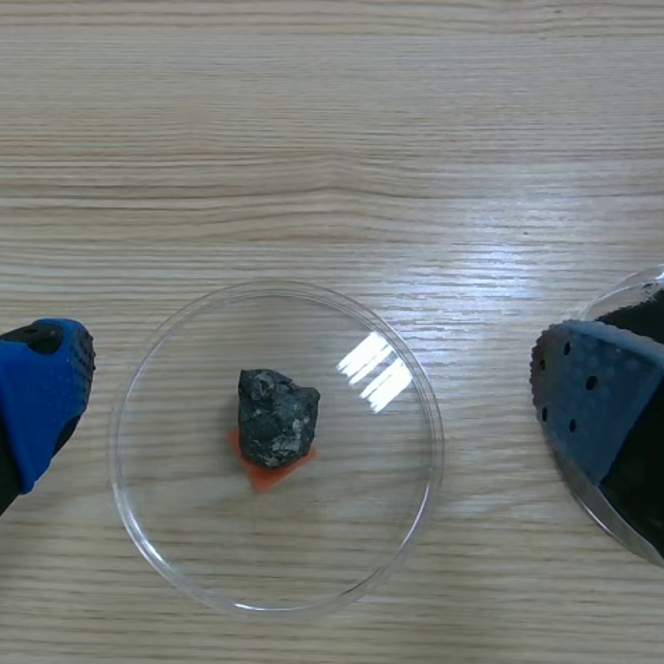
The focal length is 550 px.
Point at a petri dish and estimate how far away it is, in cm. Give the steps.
Pixel: (302, 547)
Endpoints: (275, 282), (275, 616)
Size in the image = 616 - 282 = 334 px
Physical size ≈ 9.9 cm
Distance from the camera = focal length * physical size / size in the image = 550 * 9.9 / 334 = 16.3 cm
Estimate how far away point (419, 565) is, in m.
0.15
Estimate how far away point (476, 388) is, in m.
0.17
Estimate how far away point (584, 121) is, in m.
0.20
